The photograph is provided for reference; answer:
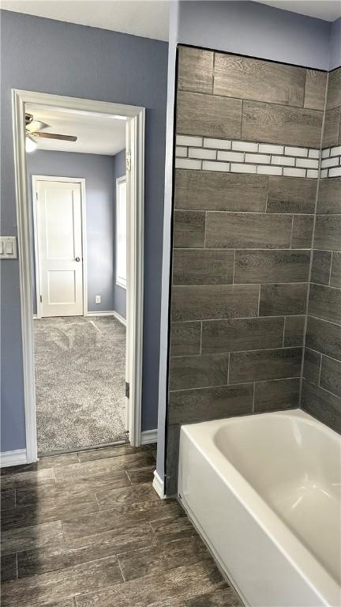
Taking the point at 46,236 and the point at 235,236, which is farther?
the point at 46,236

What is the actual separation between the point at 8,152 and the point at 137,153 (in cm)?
74

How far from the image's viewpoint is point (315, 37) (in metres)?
2.15

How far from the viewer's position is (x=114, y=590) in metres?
1.75

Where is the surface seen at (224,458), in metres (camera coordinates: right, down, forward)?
(0.25, 0.70, 1.91)

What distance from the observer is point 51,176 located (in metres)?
6.06

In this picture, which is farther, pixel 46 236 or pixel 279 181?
pixel 46 236

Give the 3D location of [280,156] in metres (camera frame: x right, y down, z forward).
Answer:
(0.58, -0.77, 2.20)

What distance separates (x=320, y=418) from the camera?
233 cm

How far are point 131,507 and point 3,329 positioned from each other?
123cm

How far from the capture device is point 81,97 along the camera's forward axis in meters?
2.39

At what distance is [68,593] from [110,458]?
1.01 m

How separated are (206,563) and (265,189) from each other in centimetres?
182

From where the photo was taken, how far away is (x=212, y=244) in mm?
2141

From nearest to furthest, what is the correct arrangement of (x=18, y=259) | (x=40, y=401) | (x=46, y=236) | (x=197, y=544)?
(x=197, y=544), (x=18, y=259), (x=40, y=401), (x=46, y=236)

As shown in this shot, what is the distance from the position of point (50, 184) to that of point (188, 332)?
185 inches

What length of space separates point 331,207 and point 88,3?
160cm

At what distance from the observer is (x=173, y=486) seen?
7.64 ft

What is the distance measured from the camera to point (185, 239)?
2.09m

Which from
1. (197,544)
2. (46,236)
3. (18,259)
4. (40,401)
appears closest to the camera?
(197,544)

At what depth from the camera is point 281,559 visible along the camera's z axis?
140cm

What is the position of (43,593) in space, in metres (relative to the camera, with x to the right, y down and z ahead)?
(-0.52, 1.19, 1.72)

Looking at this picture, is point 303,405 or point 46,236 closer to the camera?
point 303,405
